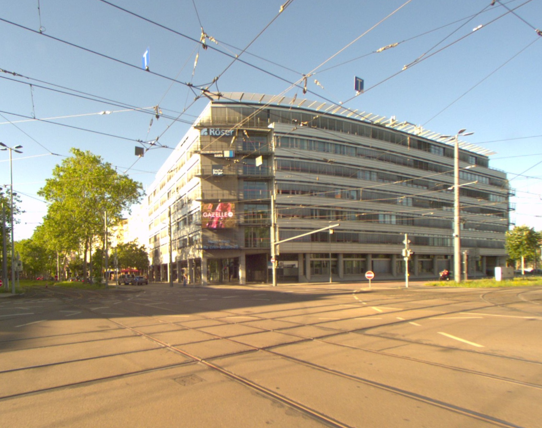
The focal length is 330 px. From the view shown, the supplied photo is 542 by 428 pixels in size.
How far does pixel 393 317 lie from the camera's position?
13.8 m

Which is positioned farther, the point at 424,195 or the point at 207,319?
the point at 424,195

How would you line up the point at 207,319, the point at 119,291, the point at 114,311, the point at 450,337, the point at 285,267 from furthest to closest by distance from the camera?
the point at 285,267 > the point at 119,291 > the point at 114,311 > the point at 207,319 > the point at 450,337

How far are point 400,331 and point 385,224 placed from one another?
1935 inches

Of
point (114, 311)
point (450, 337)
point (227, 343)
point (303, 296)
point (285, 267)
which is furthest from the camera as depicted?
point (285, 267)

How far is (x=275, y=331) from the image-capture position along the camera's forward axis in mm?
9809

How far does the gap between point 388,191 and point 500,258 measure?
4605 centimetres

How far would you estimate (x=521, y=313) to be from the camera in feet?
51.1

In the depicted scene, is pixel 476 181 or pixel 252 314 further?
pixel 476 181

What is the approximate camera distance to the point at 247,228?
46.3 m

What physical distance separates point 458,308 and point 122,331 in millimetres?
15460

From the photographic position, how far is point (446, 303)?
20.4 meters

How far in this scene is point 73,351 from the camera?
20.1 feet

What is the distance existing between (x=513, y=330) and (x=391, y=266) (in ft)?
164

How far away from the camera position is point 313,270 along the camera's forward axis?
163ft

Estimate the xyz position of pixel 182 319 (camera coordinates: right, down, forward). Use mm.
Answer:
(-3290, 3844, 11374)

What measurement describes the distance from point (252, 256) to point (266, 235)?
497 cm

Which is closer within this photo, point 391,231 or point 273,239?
point 273,239

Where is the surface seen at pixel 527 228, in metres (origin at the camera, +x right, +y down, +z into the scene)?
(25.89, 2.13, 41.57)

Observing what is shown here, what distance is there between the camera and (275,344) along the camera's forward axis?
26.3 feet

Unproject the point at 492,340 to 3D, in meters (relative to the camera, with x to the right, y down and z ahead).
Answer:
(5.48, 3.29, 9.39)

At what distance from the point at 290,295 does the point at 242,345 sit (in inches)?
725

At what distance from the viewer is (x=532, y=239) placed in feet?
132
